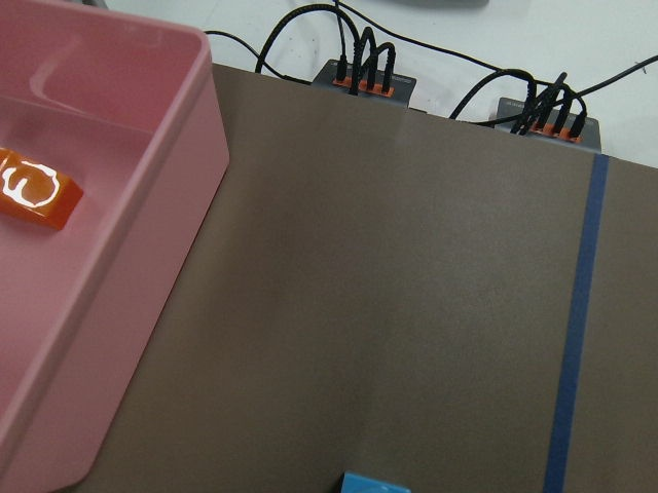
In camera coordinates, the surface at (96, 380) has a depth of 232 mm.
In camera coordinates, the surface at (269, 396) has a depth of 272 mm.
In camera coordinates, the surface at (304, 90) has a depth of 359 mm.
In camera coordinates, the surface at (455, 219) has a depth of 315 mm.
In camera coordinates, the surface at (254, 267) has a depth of 303 mm.
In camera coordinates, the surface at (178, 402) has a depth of 272 mm.
